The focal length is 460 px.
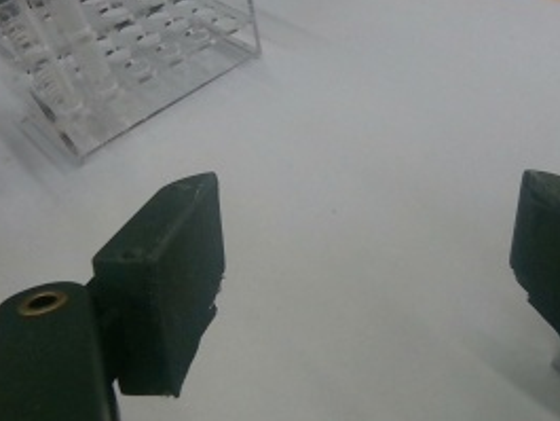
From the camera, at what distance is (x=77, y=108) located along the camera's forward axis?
0.923ft

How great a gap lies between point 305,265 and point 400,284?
4.7cm

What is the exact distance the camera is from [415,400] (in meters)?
0.178

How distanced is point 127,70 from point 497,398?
0.270m

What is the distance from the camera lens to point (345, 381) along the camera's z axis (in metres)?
0.188

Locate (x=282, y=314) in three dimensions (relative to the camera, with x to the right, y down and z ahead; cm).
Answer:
(0.2, 4.7, 21.2)

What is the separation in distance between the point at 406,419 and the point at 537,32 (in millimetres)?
304

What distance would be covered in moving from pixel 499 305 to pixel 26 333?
18.8 centimetres

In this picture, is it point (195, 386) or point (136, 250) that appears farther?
point (195, 386)

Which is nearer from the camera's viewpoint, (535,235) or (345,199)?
(535,235)

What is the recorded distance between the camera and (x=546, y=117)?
0.881ft

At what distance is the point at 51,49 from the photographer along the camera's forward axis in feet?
0.859

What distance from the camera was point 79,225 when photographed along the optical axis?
0.876 ft

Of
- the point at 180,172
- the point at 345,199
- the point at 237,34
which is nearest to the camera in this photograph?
the point at 345,199

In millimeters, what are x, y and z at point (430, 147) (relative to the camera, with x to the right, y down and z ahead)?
(90, -38, 267)

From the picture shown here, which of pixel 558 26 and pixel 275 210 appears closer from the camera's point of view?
pixel 275 210

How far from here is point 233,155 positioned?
286 millimetres

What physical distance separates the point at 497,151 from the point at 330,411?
0.572 ft

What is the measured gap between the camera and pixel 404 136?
27.6 cm

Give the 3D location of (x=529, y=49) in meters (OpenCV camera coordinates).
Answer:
(0.183, -0.118, 0.316)

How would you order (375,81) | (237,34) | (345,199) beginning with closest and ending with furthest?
(345,199), (375,81), (237,34)

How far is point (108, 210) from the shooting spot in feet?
0.888

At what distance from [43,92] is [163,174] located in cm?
7.6
